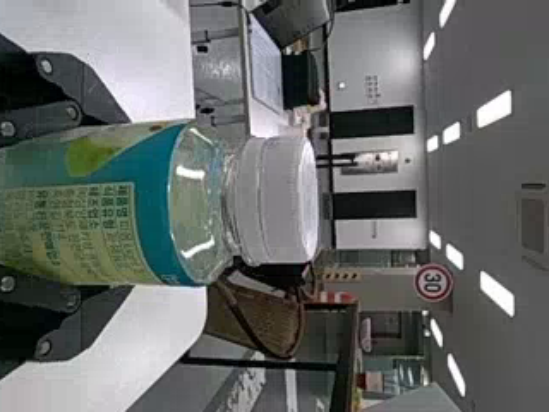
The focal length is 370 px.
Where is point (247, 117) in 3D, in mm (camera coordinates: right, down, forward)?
(-75, -252, 1066)

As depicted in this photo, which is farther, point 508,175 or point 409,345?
point 409,345

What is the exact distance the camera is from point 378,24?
25.606 ft

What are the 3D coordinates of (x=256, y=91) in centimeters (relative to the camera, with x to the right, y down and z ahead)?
(-5.2, -33.6, 109.9)

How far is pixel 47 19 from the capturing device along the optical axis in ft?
0.824

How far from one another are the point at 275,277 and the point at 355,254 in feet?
24.035

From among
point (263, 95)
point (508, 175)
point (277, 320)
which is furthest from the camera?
point (508, 175)

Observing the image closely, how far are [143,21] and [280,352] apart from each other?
126.7 centimetres

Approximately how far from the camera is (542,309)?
3.480 meters

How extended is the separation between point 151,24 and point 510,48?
4.792m

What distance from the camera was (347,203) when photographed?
8429 mm

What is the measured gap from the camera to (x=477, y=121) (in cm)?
506.1

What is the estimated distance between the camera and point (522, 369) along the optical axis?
3932mm

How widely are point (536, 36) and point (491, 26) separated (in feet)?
3.978

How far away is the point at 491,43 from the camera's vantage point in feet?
14.759

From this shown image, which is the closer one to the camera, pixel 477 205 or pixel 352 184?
pixel 477 205

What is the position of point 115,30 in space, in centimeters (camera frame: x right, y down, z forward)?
(-13.4, -14.9, 31.8)

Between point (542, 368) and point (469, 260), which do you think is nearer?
point (542, 368)

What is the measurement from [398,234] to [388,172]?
1.409 metres

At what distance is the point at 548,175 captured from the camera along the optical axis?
3304 millimetres

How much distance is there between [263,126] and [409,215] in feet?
25.069

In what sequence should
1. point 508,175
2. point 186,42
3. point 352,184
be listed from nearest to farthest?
1. point 186,42
2. point 508,175
3. point 352,184

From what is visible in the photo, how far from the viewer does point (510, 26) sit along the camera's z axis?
12.990 ft
